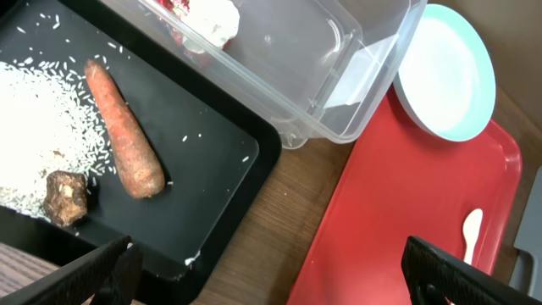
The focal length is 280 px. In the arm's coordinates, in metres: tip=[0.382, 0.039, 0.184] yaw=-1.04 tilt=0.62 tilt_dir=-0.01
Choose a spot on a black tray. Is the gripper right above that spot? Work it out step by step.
Black tray: pixel (181, 223)
Spot straight below the gripper: (203, 197)
Gap right in the picture ≈ -0.021 m
Gap up in the picture ≈ -0.025 m
Picture right, in the arm's axes = (cos(yaw), sin(yaw)) = (cos(-1.04), sin(-1.04)) = (0.506, -0.862)
Picture up, in the arm's axes = (-sin(yaw), cos(yaw)) = (0.862, 0.506)
Move = gap right · picture right + gap up · picture up = -0.021 · (0.506, -0.862) + (-0.025) · (0.862, 0.506) = (-0.032, 0.005) m
Target = tip + move = (0.382, 0.039) + (-0.032, 0.005) = (0.350, 0.044) m
Length of the move = √((-0.032)² + 0.005²) = 0.032 m
Lined up (within 0.02 m)? 0.032 ≥ 0.02, so no
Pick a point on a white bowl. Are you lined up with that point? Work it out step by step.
White bowl: pixel (445, 85)
Spot straight below the gripper: (203, 197)
Gap right in the picture ≈ 0.329 m
Gap up in the picture ≈ 0.150 m
Picture right, in the arm's axes = (cos(yaw), sin(yaw)) = (cos(-1.04), sin(-1.04)) = (0.506, -0.862)
Picture up, in the arm's axes = (-sin(yaw), cos(yaw)) = (0.862, 0.506)
Move = gap right · picture right + gap up · picture up = 0.329 · (0.506, -0.862) + 0.150 · (0.862, 0.506) = (0.296, -0.208) m
Target = tip + move = (0.382, 0.039) + (0.296, -0.208) = (0.678, -0.169) m
Length of the move = √(0.296² + (-0.208)²) = 0.362 m
Lined up (within 0.02 m)? 0.362 ≥ 0.02, so no
